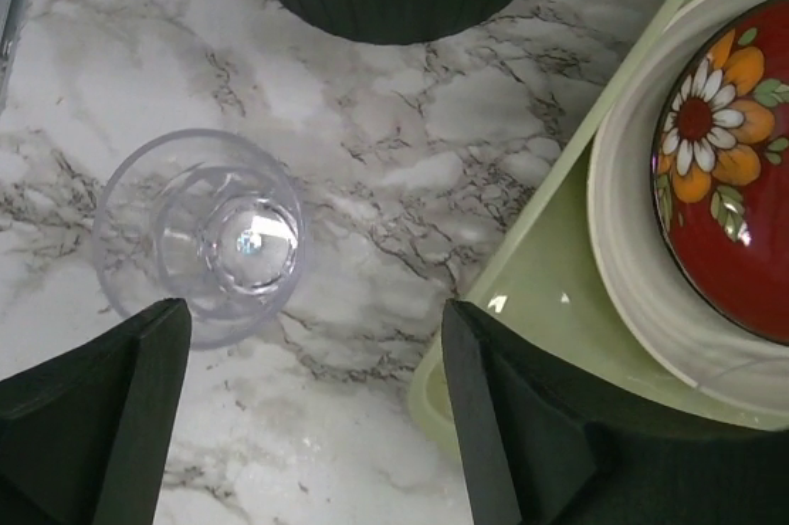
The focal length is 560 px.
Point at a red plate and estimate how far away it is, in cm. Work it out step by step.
Location: (721, 144)
Edges: (720, 31), (720, 311)
Apparent size = 311 - 31 = 280 px
Real size ~ 12.4 cm
Depth = focal length * real size / apparent size = 560 * 12.4 / 280 = 24.8 cm
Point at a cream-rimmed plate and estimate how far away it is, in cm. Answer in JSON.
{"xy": [714, 356], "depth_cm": 25.5}
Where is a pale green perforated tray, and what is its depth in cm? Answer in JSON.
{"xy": [541, 266], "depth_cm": 28.2}
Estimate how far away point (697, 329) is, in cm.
25.8
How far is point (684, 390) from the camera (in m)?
0.272
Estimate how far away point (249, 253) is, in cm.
30.0
